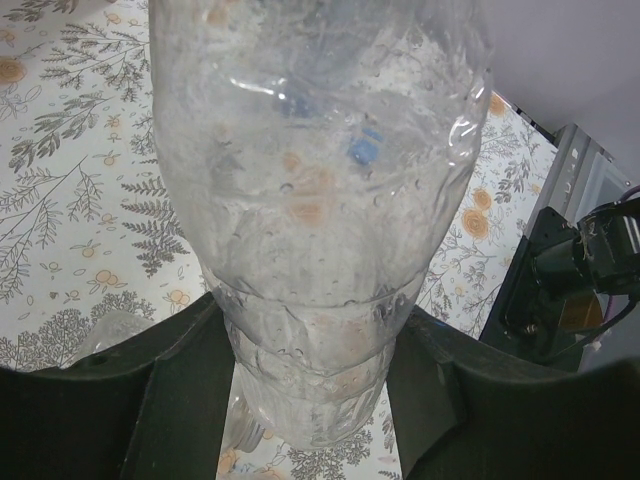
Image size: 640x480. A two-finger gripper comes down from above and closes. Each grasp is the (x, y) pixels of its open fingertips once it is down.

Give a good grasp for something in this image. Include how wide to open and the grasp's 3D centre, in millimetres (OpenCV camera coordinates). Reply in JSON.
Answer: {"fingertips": [[609, 310], [613, 335]], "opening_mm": 28, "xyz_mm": [329, 86, 425]}

